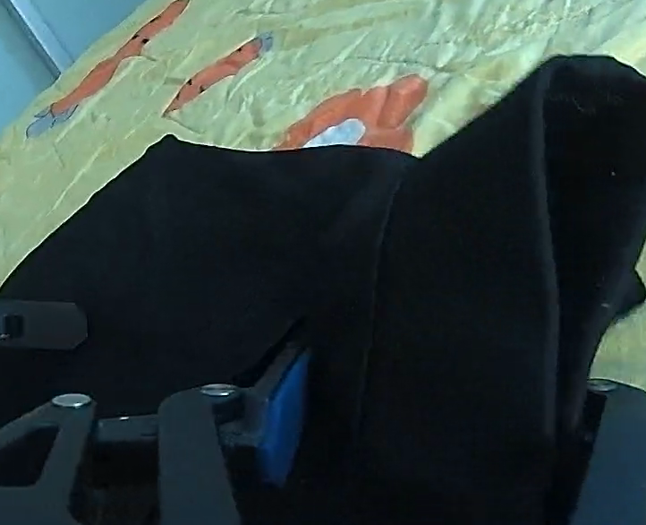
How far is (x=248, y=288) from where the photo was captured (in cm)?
20.4

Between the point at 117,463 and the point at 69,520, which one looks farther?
the point at 117,463

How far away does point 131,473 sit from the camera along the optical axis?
0.091m

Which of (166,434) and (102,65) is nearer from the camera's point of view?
(166,434)

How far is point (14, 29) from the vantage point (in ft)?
3.563

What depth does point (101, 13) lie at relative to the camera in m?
1.193

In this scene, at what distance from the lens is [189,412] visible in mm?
92

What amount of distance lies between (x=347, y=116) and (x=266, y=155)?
5.1cm

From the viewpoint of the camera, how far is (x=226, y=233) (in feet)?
0.777

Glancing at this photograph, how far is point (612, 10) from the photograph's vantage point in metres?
0.242

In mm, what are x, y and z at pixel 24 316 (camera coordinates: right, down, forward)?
(-106, 21, 220)

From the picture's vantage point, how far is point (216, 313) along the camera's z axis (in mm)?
202

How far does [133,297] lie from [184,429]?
0.160 m

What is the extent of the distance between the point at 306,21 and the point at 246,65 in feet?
0.165

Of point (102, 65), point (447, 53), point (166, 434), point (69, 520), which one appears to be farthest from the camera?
point (102, 65)

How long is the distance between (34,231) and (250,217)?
24.9 cm

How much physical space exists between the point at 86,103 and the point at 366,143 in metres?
0.408

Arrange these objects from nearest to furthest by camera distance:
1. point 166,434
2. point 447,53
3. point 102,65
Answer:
point 166,434 < point 447,53 < point 102,65

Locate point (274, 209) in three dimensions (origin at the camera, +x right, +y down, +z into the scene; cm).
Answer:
(-1.7, -1.8, 23.3)

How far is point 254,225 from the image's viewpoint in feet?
0.761

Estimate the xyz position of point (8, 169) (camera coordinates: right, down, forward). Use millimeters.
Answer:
(-296, -80, 574)

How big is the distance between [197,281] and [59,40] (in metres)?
1.084

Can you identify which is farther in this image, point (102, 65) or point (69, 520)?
point (102, 65)
